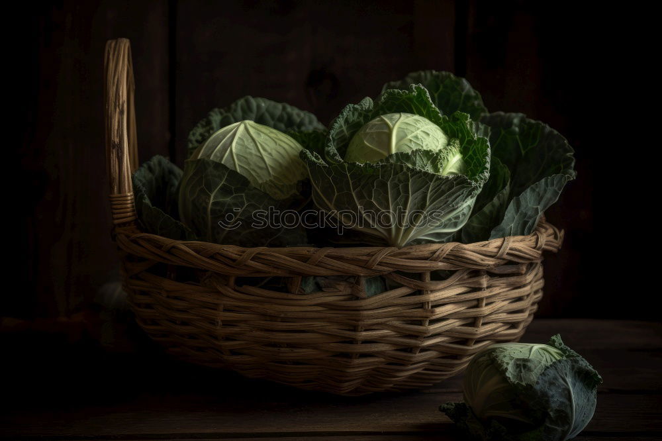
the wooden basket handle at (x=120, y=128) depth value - 0.900 m
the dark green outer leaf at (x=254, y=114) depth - 1.053 m
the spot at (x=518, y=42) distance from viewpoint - 1.204 m
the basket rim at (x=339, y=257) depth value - 0.803 m
